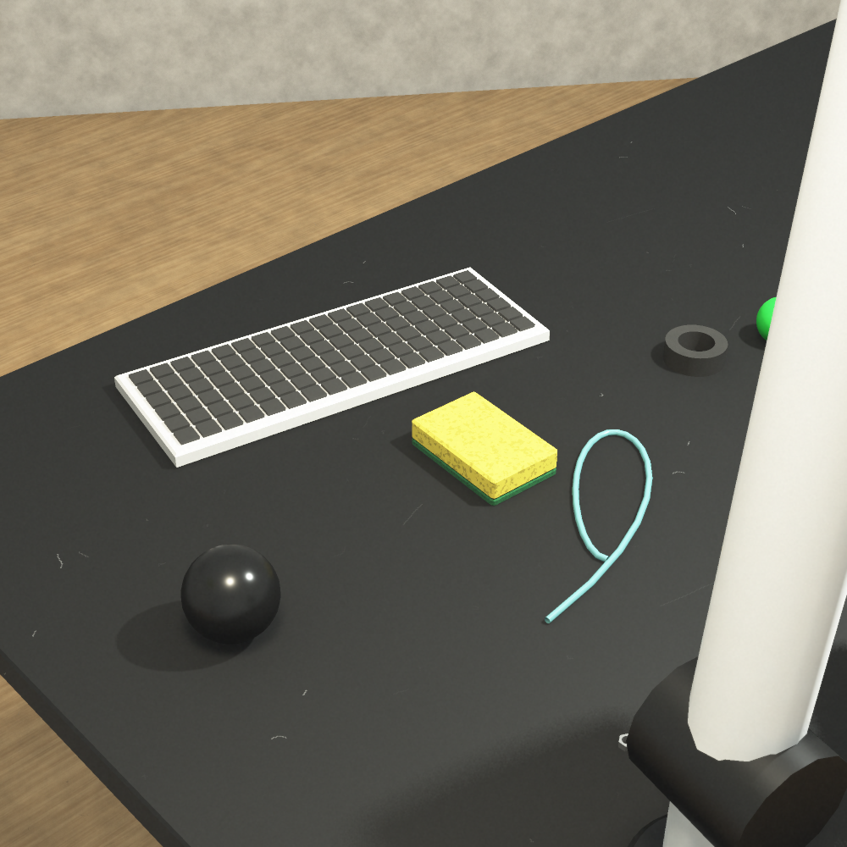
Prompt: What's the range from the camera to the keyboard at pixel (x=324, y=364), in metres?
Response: Approximately 1.21 meters

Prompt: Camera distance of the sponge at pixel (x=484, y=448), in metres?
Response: Approximately 1.11 meters

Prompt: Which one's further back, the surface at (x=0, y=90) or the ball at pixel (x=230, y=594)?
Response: The surface at (x=0, y=90)

